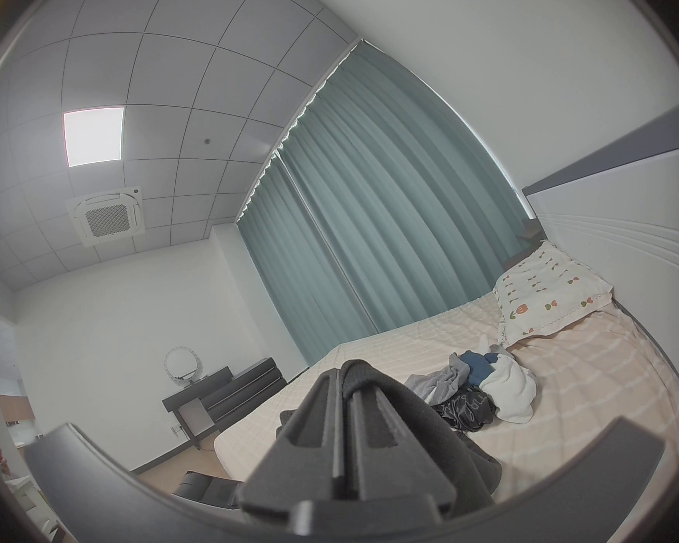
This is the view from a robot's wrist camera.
Operator: Tell me: point (450, 273) or point (460, 153), which is nearer the camera?
Robot: point (460, 153)
Operator: What distance is point (291, 363) from the camera at, in feet?
Robot: 9.8
Operator: Along the viewing direction, how far away is point (325, 236), in feet?
Robot: 7.3
Operator: Give the 3D distance separating point (325, 236) and point (460, 153). Measure in feet.
Robot: 5.1
Operator: what is distance of point (181, 136) to the camera
Measure in feet.
Robot: 4.6
Operator: does point (363, 235) sit further than 4 feet away from the lens
Robot: yes
Operator: Looking at this photo, what's the depth of point (238, 104), in feet?
Robot: 4.8
